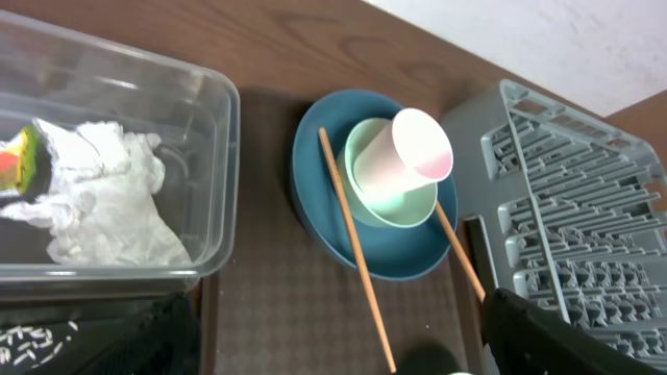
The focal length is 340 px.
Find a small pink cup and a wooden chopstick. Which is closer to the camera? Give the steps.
Small pink cup: pixel (403, 161), depth ≈ 29.7 cm
Wooden chopstick: pixel (323, 131), depth ≈ 35.5 cm
Comparison: 29.7 < 35.5
Answer: small pink cup
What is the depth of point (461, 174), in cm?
46.1
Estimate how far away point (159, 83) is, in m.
0.224
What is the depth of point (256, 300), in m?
0.287
